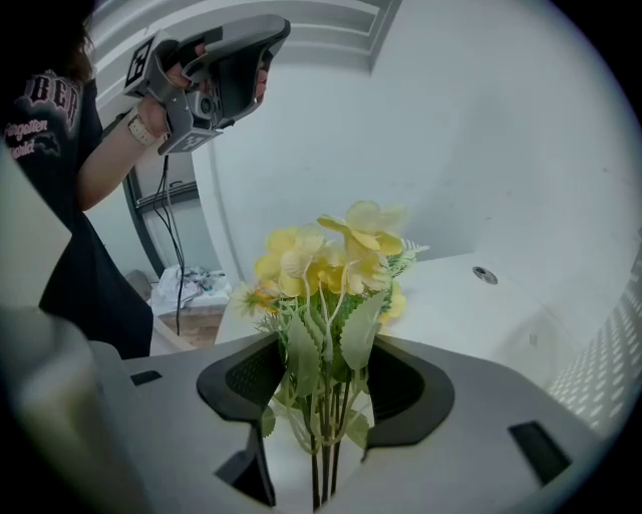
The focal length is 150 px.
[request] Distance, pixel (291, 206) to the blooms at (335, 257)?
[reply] 81.9 cm
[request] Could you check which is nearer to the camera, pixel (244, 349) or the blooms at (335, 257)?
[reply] pixel (244, 349)
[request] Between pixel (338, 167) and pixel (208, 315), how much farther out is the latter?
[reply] 24.3 cm
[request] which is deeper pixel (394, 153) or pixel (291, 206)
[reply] pixel (291, 206)
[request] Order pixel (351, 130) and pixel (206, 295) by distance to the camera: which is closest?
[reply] pixel (351, 130)
